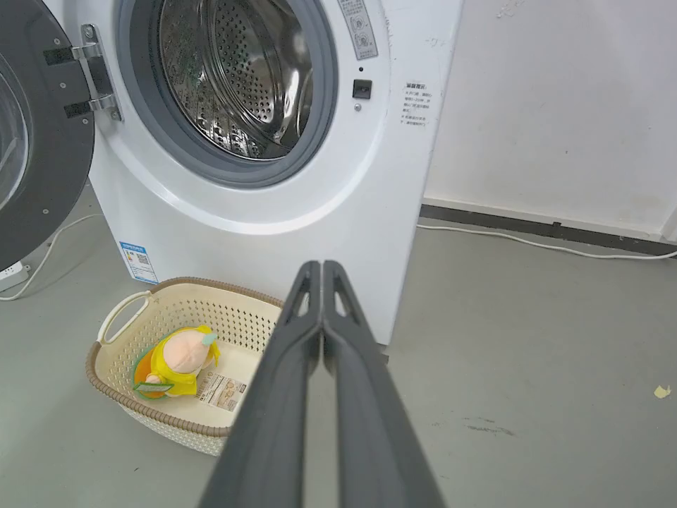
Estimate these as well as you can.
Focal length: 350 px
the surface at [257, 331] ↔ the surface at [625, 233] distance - 101 cm
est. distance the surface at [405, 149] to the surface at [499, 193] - 68 cm
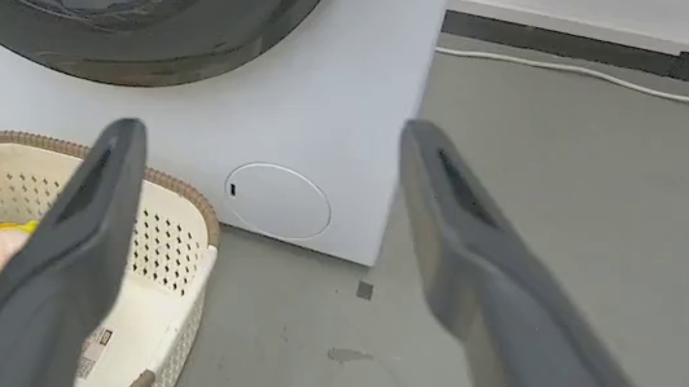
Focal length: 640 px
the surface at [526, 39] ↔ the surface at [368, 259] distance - 56 cm
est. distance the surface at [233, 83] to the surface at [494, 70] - 60 cm
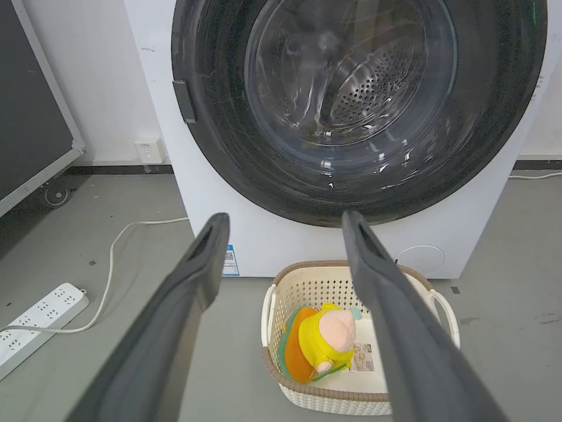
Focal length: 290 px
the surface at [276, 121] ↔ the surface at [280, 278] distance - 29 cm
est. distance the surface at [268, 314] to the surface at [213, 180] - 26 cm
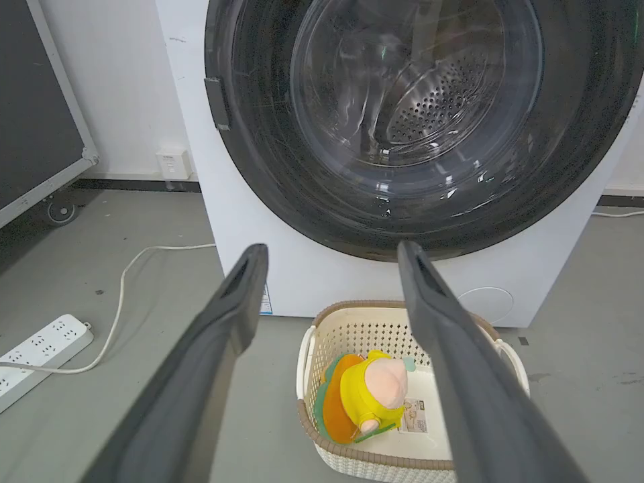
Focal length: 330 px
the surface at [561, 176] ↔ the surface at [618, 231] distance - 81 cm
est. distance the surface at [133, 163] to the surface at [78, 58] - 35 cm
